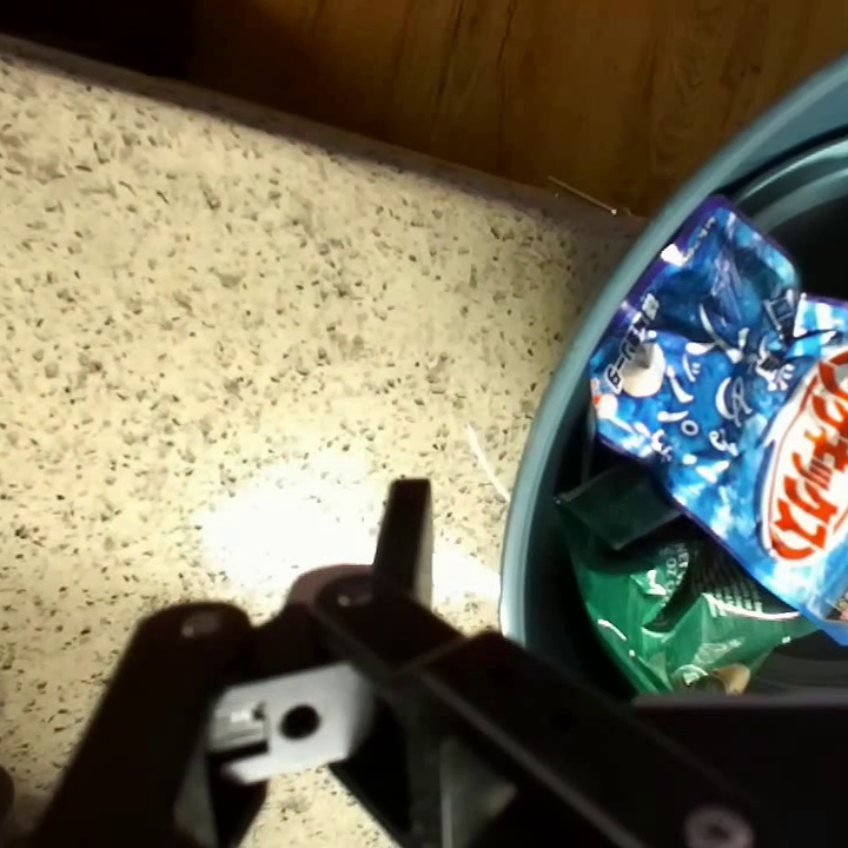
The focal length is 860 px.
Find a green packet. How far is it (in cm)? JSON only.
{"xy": [690, 622], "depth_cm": 25.7}
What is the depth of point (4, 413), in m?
0.305
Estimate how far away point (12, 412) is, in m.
0.305
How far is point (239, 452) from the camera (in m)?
0.324
